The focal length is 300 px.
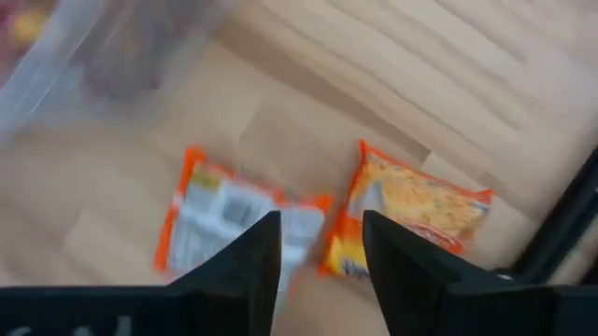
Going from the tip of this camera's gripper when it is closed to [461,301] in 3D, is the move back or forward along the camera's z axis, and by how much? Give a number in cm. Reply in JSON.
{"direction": "back", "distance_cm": 5.7}

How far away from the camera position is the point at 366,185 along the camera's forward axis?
25.2 centimetres

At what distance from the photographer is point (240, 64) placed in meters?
0.285

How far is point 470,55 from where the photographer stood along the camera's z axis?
278 mm

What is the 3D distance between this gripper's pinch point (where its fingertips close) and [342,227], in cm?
14.9

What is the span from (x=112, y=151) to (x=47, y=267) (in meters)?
0.128

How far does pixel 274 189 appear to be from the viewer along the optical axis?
28.0cm

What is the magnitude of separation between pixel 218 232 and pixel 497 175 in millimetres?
252

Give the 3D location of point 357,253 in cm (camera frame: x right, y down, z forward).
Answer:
(4.9, 6.9, 24.7)

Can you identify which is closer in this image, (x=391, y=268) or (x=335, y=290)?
(x=391, y=268)

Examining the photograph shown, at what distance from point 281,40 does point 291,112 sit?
69 mm

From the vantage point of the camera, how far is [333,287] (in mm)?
275

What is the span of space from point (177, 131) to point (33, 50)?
4.55 inches

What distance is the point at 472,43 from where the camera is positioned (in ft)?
0.912

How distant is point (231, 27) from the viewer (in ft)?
0.941

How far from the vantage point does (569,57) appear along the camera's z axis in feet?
0.899

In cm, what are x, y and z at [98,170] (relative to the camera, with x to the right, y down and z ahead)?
(-19.0, 0.1, 28.8)

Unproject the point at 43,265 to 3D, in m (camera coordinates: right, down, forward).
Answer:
(-0.243, 0.092, 0.288)

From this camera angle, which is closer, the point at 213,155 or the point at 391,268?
the point at 391,268

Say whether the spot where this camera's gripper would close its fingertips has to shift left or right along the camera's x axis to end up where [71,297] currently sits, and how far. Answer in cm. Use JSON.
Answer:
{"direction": "left", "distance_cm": 3.6}

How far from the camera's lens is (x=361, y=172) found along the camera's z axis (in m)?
0.259

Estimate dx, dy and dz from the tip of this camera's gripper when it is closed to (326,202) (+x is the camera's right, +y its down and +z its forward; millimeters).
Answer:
(16, 11, 167)

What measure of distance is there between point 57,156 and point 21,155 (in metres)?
0.036

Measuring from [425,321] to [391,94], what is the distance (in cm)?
24.5
